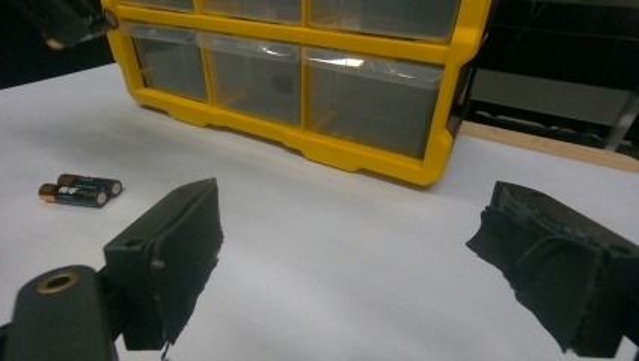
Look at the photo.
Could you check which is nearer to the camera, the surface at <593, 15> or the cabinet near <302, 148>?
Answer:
cabinet near <302, 148>
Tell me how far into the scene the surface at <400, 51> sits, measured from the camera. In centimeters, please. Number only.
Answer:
24.0
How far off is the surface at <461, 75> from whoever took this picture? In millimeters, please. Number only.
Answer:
246
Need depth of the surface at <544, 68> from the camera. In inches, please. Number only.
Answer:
58.6
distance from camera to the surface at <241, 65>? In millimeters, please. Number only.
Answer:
325
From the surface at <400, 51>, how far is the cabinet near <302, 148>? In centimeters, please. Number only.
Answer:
12.8
